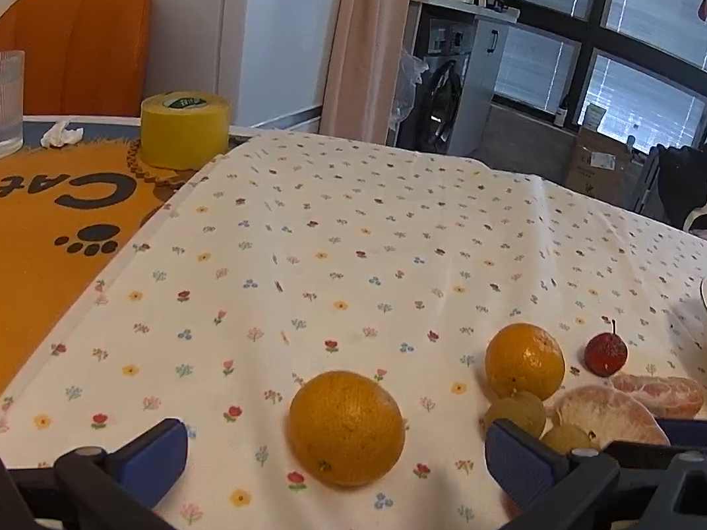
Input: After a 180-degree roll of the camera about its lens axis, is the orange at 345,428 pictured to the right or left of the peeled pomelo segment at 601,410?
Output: Right
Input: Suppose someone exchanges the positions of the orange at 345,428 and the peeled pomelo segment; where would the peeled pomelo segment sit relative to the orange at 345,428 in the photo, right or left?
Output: Left
